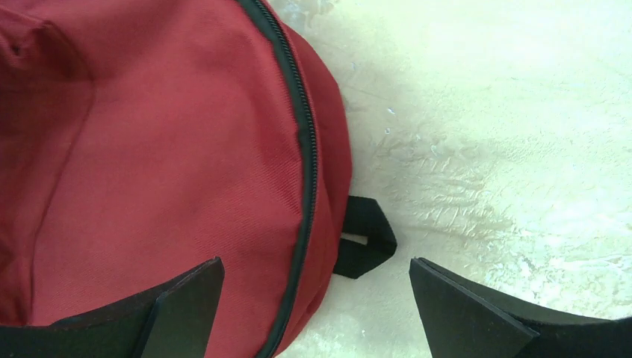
- Is pixel 458,194 nearer to the point the photo was taken from than pixel 340,72? (yes/no)
- yes
- Is pixel 125,26 further back in the scene than pixel 276,132? (yes/no)
- yes
- Tell me the distance between the camera and pixel 456,19. In centimetres, please. Tell me briefly.
- Somewhere near 20.6 centimetres.
